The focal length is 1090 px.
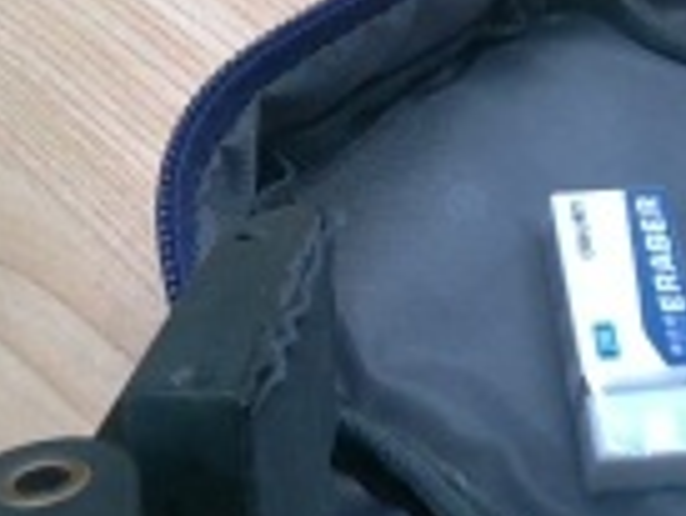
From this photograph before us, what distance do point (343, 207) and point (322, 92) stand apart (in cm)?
1.8

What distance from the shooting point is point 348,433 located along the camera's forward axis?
143 mm

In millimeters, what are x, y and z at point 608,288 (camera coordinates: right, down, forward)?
(37, 4, 150)

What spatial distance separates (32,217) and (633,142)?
0.346 ft

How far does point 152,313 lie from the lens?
0.18 m

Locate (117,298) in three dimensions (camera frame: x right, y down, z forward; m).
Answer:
(-0.037, 0.007, 0.186)

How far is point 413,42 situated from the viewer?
174 millimetres

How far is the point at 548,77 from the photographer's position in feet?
0.60

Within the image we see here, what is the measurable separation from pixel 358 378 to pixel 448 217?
3.2 cm

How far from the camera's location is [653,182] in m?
0.17

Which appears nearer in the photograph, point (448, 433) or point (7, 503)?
point (7, 503)

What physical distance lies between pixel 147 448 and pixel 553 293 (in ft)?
0.32

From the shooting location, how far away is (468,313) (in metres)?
0.16

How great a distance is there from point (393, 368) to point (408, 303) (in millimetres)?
11

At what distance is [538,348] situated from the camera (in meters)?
0.15

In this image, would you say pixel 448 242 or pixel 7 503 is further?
pixel 448 242

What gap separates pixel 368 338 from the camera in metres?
0.16

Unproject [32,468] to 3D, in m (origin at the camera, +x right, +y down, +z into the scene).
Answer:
(-0.019, 0.013, 0.071)

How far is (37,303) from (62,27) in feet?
0.22

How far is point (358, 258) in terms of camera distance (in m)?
0.17
